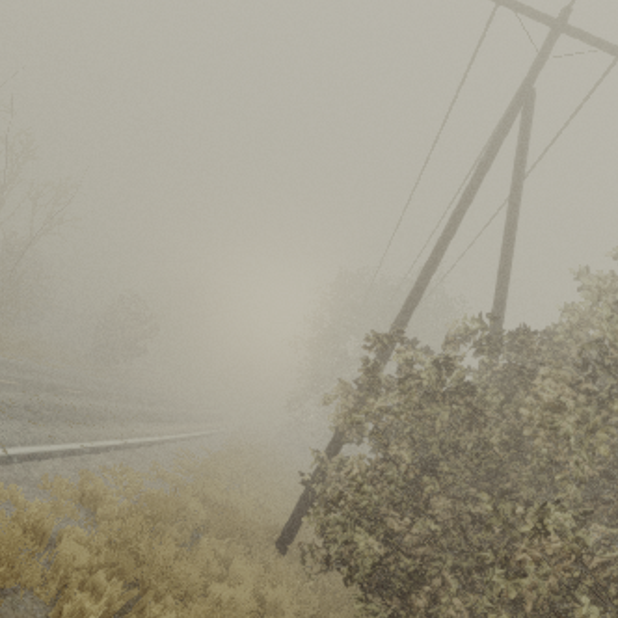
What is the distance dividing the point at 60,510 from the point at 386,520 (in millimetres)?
4680

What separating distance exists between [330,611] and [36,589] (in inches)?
201

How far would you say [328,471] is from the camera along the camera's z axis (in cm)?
1136

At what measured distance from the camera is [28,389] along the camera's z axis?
15537 mm

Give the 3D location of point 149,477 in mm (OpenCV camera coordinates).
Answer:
(-3731, 3940, 13101)

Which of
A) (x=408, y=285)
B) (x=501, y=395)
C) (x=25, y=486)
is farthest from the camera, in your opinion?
(x=408, y=285)

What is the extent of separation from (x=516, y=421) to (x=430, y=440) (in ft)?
4.53

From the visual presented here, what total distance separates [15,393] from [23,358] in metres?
13.2

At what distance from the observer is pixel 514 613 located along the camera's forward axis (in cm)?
760

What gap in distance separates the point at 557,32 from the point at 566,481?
9837 mm

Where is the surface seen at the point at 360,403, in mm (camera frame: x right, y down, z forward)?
(918, 1909, 11969)

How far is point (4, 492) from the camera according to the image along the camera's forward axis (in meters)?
7.36

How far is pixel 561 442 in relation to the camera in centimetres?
893

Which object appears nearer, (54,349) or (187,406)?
(54,349)

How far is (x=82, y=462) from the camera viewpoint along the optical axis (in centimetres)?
1127

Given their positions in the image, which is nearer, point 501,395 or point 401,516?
point 401,516

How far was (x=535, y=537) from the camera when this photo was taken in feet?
20.9

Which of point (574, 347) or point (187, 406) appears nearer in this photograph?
point (574, 347)

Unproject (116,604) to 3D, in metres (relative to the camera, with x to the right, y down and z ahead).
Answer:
(-1.93, 2.96, 5.44)

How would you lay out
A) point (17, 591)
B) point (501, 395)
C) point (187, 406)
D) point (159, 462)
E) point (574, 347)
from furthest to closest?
1. point (187, 406)
2. point (159, 462)
3. point (574, 347)
4. point (501, 395)
5. point (17, 591)
